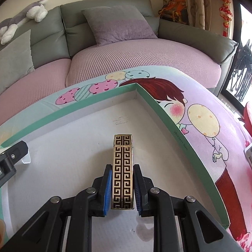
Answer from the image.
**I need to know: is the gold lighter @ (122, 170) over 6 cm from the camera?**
yes

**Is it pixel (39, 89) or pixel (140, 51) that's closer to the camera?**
Checking pixel (39, 89) against pixel (140, 51), the one with less depth is pixel (39, 89).

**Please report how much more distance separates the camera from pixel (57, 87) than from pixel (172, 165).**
The depth gap between pixel (172, 165) and the farther pixel (57, 87) is 22.1 cm.

